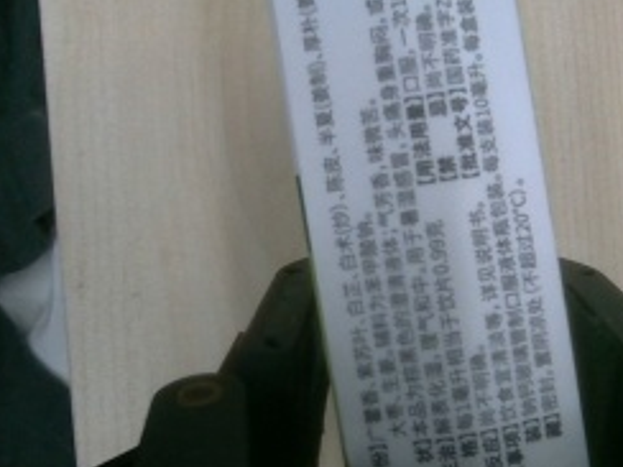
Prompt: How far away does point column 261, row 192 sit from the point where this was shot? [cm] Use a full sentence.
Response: By my estimate, point column 261, row 192 is 15.8 cm from the camera.

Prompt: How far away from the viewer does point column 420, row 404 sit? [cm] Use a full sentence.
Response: The distance between the lens and point column 420, row 404 is 6.6 cm.

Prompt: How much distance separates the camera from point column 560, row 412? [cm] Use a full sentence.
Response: From the lens, point column 560, row 412 is about 6.5 cm away.

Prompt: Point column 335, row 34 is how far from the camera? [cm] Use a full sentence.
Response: The distance between the lens and point column 335, row 34 is 6.9 cm.

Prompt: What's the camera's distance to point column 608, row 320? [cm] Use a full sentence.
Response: Seen from the camera, point column 608, row 320 lies at a depth of 7.3 cm.

